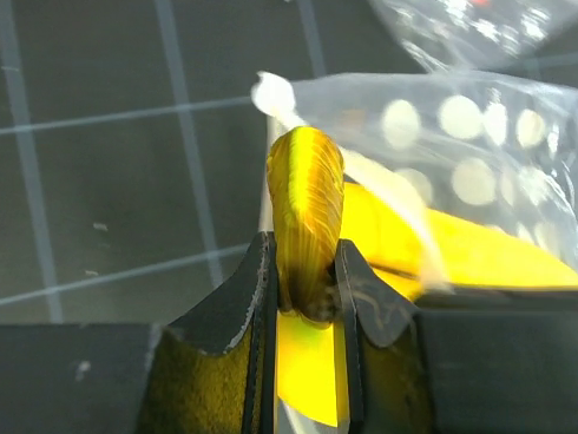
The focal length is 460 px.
So how far away from us is the zip-top bag at (506,144) in this picture, in inches? Digits only.
15.5
How far off is the spot at (300,155) from whoever took this picture, in inches? Digits only.
4.9
How far from the camera would you say the spot at (208,117) is, in inches? Digits only.
13.3
Has the spot at (38,114) got more than 20 inches of space between it and the camera? (Y/N)
N.
